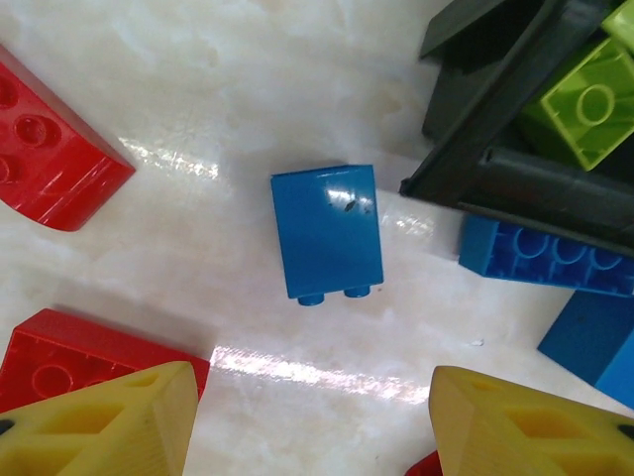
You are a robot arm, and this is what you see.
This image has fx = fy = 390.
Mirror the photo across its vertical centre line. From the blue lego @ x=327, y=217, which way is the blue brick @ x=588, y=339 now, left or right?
left
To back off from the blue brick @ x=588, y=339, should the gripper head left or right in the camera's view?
left
